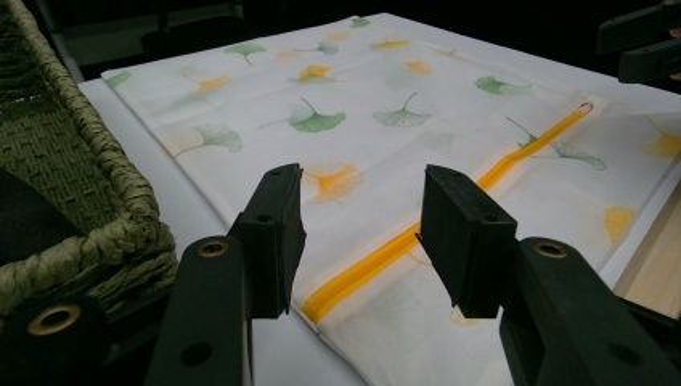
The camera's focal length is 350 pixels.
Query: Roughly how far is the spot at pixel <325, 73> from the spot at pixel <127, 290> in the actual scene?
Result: 0.387 m
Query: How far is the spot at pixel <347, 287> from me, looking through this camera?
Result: 0.191 m
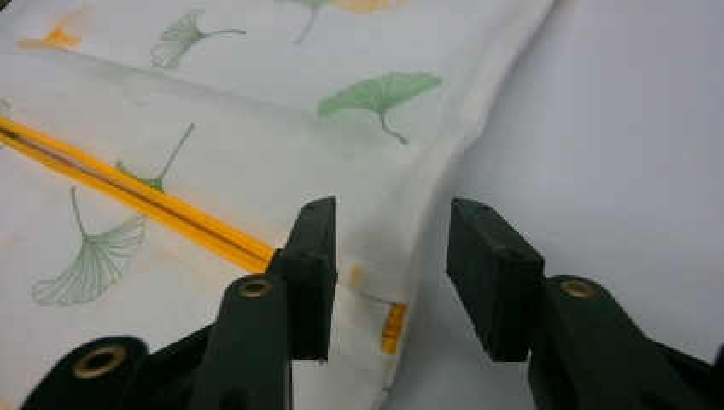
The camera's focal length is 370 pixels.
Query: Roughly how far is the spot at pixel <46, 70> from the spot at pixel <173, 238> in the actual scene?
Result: 0.193 m
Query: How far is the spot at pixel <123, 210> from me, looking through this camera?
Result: 0.173 m
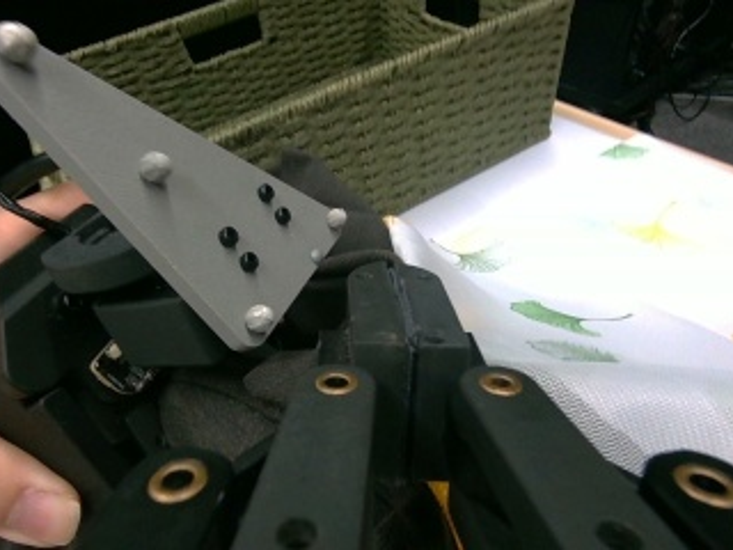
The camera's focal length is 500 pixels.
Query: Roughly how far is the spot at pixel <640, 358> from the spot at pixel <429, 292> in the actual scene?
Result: 0.221 m
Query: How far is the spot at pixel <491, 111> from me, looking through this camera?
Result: 0.381 m
